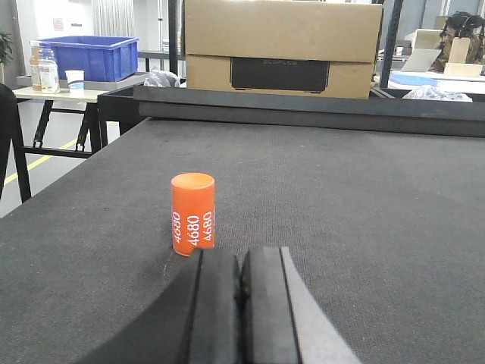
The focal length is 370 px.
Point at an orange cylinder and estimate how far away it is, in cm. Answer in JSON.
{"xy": [192, 213], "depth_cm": 37.4}
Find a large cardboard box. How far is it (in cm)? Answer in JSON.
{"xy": [283, 45], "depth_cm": 88.9}
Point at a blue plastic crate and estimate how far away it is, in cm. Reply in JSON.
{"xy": [91, 57], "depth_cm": 148.3}
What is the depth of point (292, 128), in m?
0.913
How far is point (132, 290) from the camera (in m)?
0.341
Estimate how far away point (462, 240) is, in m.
0.451
